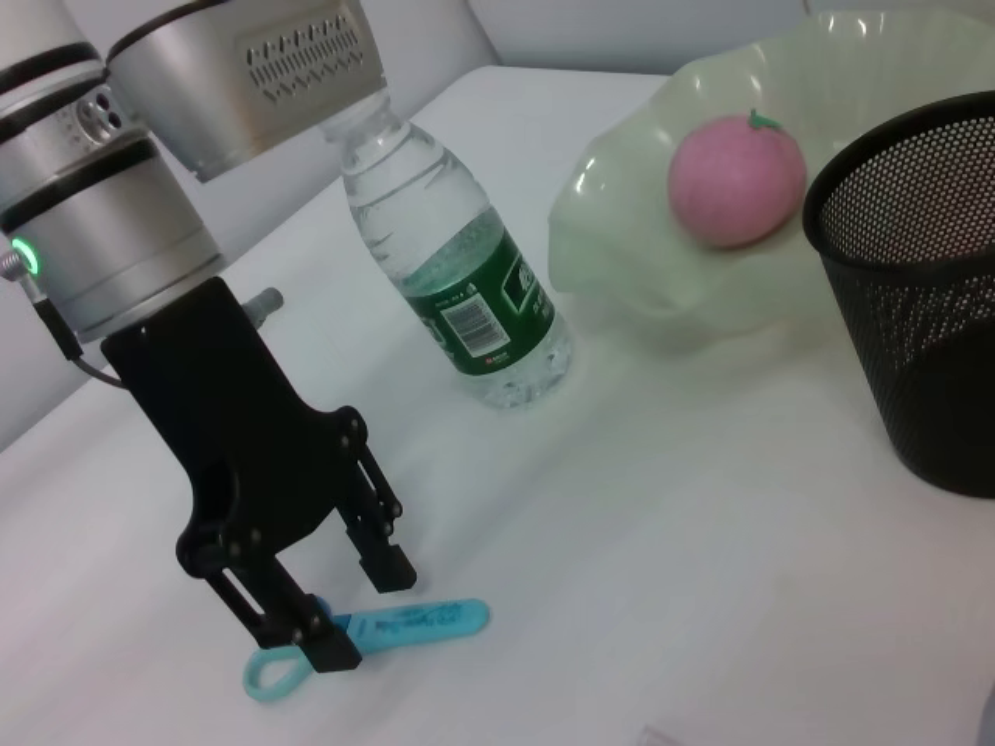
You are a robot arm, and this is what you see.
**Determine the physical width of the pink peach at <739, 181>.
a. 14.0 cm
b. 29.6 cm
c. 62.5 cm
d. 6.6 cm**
d

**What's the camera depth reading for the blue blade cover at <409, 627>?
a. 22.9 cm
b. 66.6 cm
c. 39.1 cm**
c

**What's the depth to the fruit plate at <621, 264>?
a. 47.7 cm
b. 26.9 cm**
a

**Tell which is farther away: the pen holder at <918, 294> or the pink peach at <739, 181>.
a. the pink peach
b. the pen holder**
a

